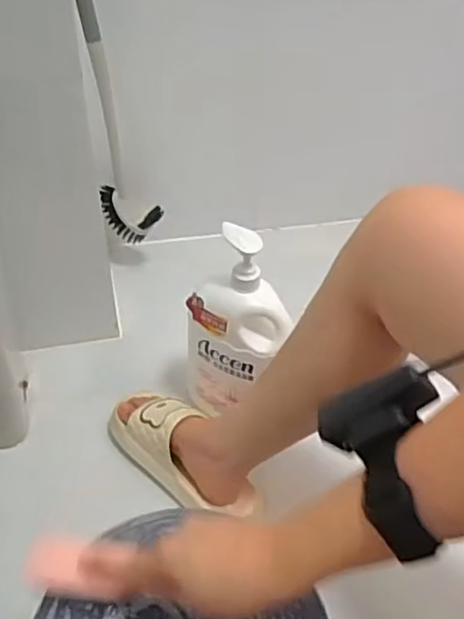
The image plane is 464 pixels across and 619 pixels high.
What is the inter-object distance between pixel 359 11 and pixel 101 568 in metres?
0.949

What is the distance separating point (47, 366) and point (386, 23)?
0.801 meters

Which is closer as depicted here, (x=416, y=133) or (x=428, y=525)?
(x=428, y=525)

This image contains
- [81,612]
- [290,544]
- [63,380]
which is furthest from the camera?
[63,380]

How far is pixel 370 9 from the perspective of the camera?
1001mm

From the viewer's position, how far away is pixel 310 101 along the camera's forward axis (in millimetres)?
1228

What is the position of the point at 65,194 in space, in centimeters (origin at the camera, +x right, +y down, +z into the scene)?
(-25.2, -17.3, 94.0)

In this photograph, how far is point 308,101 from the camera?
4.032 feet

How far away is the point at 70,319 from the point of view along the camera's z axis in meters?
0.983

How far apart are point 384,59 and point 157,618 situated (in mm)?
1011

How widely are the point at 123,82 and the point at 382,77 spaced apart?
1.627 ft

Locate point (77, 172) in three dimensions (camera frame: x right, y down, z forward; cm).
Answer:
(-23.3, -20.7, 94.1)

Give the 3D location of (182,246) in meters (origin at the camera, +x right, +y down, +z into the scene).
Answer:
(-0.098, -0.125, 1.223)

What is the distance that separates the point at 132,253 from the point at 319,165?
0.468 metres

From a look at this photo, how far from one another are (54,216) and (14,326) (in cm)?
17.9

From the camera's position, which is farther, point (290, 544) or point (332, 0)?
point (332, 0)

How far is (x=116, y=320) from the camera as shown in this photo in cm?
101.1

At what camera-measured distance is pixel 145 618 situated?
446 millimetres

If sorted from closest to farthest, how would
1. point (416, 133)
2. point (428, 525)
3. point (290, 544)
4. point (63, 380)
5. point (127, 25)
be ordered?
point (428, 525) → point (290, 544) → point (127, 25) → point (63, 380) → point (416, 133)

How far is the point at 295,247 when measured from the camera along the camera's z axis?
4.276 feet

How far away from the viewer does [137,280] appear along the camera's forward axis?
1.169m

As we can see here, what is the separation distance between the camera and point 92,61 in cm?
89.8

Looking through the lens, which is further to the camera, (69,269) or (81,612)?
(69,269)
